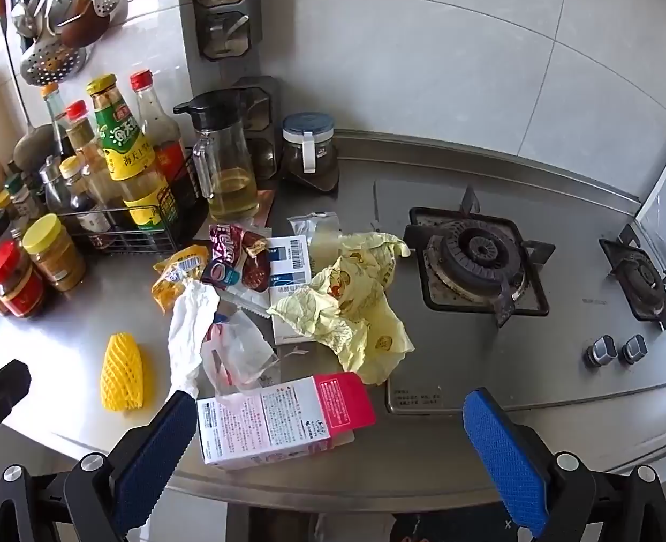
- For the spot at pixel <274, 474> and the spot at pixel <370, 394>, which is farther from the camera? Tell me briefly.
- It's the spot at pixel <370, 394>.
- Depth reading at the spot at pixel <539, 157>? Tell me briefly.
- The camera is 58.5 centimetres from the spot at pixel <539, 157>.
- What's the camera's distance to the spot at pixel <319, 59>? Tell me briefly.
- Depth: 48.5 centimetres.
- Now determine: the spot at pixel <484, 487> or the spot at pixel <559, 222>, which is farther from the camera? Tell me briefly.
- The spot at pixel <559, 222> is deeper.
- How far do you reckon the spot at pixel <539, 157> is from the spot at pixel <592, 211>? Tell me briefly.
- Just about 18.5 centimetres.
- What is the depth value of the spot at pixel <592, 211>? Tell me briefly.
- About 58.3 centimetres from the camera.
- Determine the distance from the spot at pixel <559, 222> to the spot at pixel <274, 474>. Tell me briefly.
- That's roughly 63.7 centimetres.
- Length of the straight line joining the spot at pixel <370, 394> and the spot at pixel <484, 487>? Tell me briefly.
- My estimate is 16.2 centimetres.
